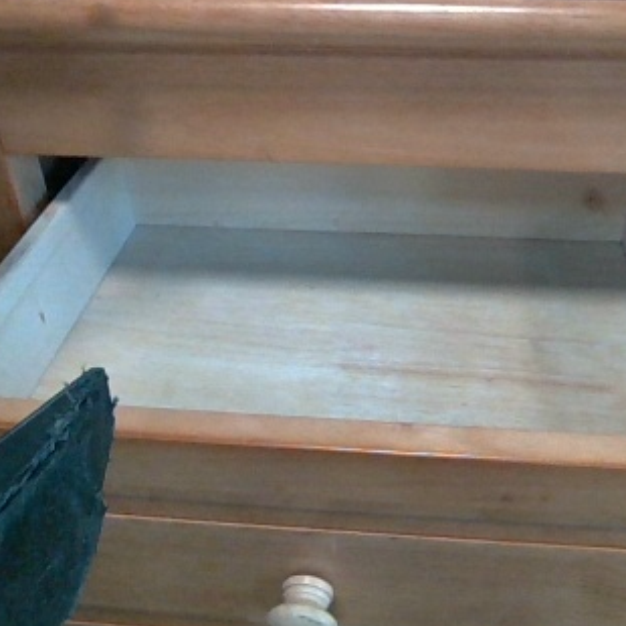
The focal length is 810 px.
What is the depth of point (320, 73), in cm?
38.1
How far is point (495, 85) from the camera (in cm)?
37.7
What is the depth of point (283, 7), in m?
0.36
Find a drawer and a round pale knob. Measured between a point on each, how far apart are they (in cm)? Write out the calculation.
Drawer: pixel (463, 396), depth: about 40.6 cm
Round pale knob: pixel (301, 622), depth: about 27.4 cm
Offset in the image plane: about 8.6 cm
Depth offset = 40.6 - 27.4 = 13.2 cm
Total distance = sqrt(offset in the image plane^2 + depth offset^2) = sqrt(8.6^2 + 13.2^2) = 15.8 cm
